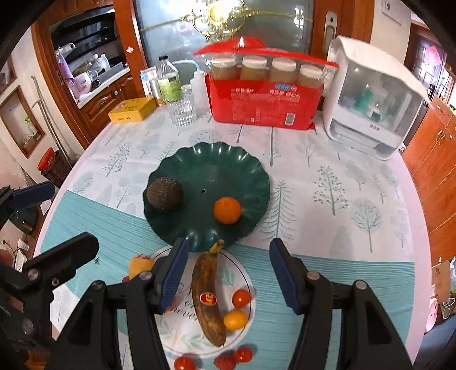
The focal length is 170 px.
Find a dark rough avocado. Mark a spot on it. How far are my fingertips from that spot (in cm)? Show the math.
Where the fingertips would meet: pixel (230, 243), depth ≈ 12.9 cm
Dark rough avocado: pixel (164, 193), depth ≈ 27.3 cm
Ahead = object depth − fingertip depth = 27.3 − 12.9 = 14.4 cm
Right of the fingertips ≈ -10.6 cm
Down from the fingertips ≈ -4.0 cm
Distance = √(ahead² + right² + down²) = √(14.4² + (-10.6)² + (-4.0)²) = 18.3 cm
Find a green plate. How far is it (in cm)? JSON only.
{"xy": [228, 159], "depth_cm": 36.5}
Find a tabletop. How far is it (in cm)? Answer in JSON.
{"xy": [327, 176], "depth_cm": 34.6}
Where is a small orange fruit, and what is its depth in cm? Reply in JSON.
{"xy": [234, 319], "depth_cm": 19.4}
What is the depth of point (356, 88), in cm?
26.6
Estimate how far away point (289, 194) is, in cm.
32.7
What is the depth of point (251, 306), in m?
0.226
